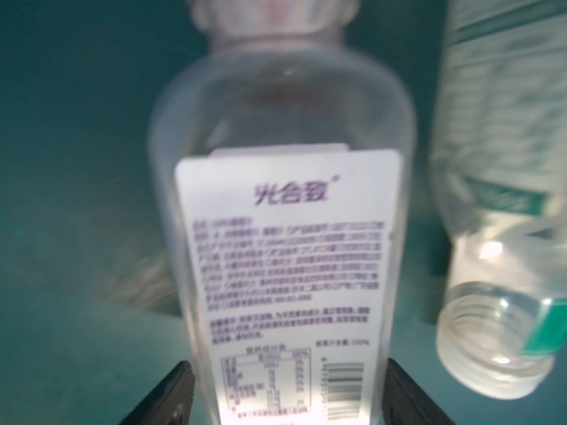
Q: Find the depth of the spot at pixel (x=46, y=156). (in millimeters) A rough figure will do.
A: 85 mm.
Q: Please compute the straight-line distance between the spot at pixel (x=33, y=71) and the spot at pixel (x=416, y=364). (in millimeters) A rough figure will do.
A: 208 mm
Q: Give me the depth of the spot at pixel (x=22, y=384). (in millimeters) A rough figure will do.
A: I'd estimate 103 mm.
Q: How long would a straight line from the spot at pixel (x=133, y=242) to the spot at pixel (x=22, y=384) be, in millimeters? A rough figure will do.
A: Looks like 86 mm.
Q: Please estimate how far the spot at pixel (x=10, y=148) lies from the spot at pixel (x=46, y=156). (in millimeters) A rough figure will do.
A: ~10 mm
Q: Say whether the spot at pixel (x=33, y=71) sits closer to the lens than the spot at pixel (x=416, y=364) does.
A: yes
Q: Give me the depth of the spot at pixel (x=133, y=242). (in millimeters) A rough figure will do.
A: The depth is 96 mm.
